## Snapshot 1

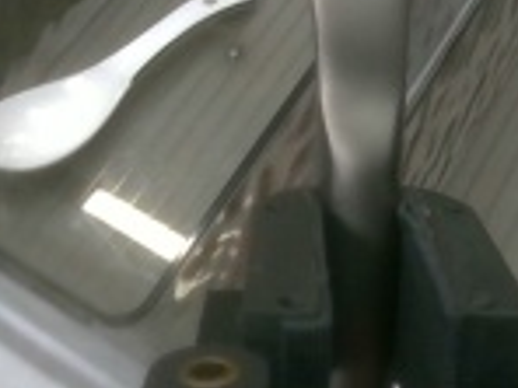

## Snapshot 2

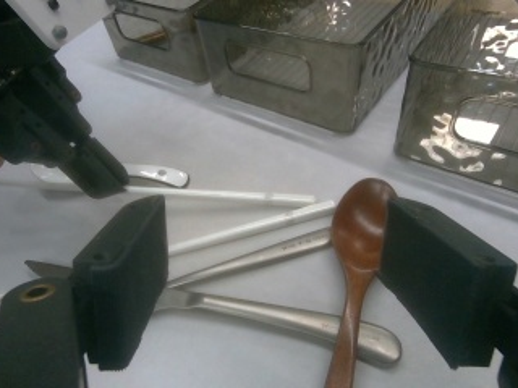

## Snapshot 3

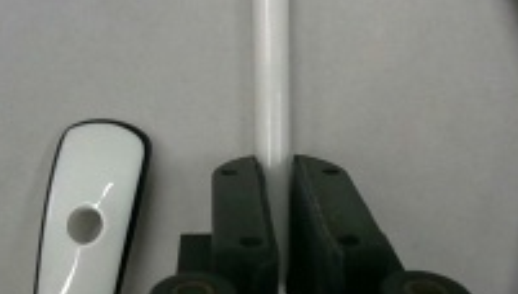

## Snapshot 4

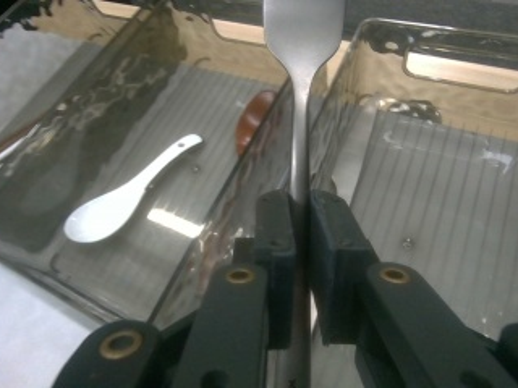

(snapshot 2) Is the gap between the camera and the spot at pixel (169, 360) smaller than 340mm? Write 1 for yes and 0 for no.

1

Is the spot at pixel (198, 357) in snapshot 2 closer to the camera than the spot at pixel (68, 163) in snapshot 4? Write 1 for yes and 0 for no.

1

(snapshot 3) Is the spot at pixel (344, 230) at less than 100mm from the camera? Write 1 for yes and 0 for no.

1

